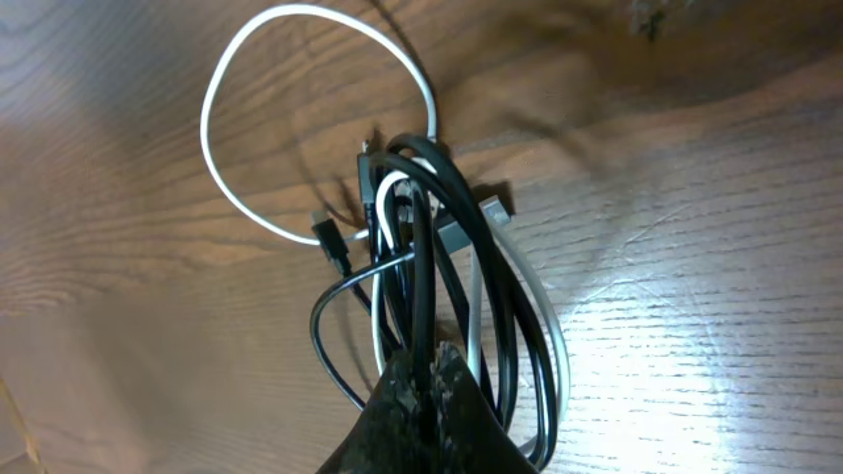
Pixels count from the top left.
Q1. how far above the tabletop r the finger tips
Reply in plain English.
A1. I'd estimate 9.0 cm.

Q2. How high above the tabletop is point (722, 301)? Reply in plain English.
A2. Its height is 0.0 cm.

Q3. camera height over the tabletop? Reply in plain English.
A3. The camera is at 15.7 cm.

